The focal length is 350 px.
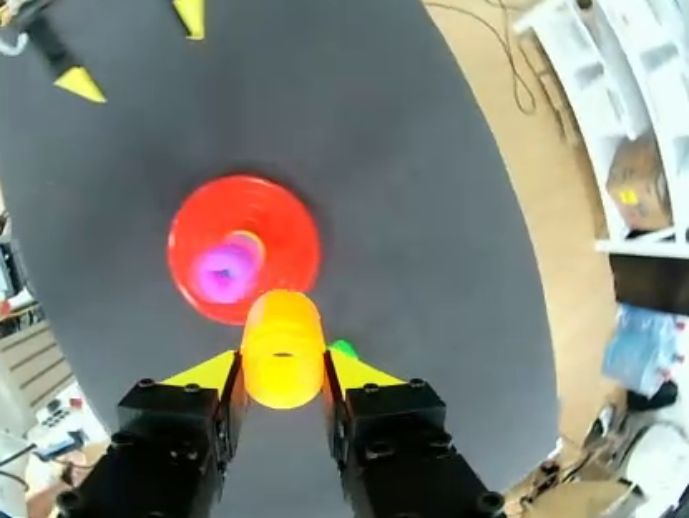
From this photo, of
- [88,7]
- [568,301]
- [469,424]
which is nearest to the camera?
[88,7]

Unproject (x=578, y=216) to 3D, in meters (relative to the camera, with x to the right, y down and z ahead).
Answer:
(1.072, -0.161, 1.329)

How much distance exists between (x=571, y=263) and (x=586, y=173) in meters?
0.42

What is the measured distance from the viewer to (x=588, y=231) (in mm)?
1352

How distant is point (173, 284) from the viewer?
1.246 feet

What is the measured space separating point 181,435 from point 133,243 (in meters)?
0.37

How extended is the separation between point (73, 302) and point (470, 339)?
0.54 m

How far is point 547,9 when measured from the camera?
958 mm

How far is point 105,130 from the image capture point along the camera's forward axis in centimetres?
33.9

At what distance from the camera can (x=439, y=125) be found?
425 millimetres

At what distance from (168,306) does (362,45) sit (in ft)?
1.34

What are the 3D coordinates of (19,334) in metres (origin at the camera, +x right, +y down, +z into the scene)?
(-0.593, 0.163, 0.433)

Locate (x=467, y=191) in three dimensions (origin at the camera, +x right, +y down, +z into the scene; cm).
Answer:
(16.5, -8.6, 44.2)

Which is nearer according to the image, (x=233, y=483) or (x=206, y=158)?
(x=206, y=158)

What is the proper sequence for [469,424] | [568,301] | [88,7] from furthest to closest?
[568,301], [469,424], [88,7]

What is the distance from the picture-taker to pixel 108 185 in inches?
13.73

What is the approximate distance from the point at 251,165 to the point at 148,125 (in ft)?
0.46

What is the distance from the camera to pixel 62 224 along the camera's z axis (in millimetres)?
339

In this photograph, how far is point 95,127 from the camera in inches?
13.18

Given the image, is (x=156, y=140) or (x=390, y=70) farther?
(x=390, y=70)

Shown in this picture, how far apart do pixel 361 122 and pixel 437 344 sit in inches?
12.02

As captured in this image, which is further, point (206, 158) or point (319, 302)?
point (319, 302)

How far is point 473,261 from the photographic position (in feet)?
1.49
